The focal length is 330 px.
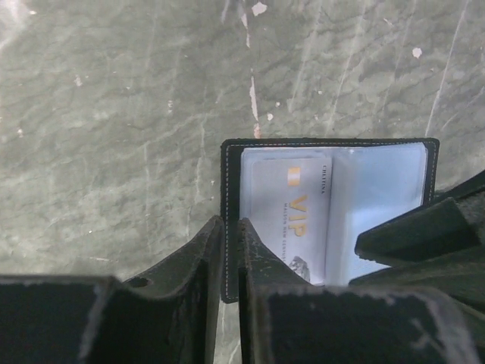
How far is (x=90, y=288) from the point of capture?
0.034 meters

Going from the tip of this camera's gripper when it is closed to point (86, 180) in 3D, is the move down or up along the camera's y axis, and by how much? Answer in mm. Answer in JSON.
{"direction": "up", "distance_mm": 19}

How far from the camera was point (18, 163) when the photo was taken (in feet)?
0.548

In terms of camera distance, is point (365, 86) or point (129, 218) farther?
point (365, 86)

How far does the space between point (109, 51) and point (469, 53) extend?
23.8 cm

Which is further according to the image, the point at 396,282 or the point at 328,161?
the point at 328,161

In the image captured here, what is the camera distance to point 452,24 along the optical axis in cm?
22.0

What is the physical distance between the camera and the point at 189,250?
0.100m

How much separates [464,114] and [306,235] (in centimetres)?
15.0

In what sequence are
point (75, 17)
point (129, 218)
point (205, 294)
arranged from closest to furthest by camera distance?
point (205, 294), point (75, 17), point (129, 218)

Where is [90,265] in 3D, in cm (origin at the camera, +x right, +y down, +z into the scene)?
(-8.7, 4.8, 18.7)

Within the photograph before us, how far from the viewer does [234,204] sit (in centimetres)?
19.6

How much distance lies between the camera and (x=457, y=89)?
0.757 feet

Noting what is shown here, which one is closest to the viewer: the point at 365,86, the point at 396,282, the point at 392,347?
the point at 392,347

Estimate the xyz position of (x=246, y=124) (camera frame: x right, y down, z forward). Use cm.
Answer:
(0.2, -3.4, 19.5)

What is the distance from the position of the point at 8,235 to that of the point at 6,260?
14 mm

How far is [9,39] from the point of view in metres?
0.156

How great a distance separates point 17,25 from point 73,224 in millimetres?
102

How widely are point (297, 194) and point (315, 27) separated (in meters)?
0.101

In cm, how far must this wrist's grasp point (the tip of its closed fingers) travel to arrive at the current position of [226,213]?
4.8

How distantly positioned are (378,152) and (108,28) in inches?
6.82

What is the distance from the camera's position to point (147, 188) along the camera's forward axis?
187 mm

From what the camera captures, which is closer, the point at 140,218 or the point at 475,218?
the point at 475,218

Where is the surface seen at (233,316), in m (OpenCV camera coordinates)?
(-0.006, 0.090, 0.218)

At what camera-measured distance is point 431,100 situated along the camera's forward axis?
22.7 cm

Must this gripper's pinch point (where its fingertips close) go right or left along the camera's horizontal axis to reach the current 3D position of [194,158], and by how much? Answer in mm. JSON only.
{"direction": "left", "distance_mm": 22}

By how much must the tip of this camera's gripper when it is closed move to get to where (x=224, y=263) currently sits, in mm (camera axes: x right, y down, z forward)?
(-6, 33, 56)
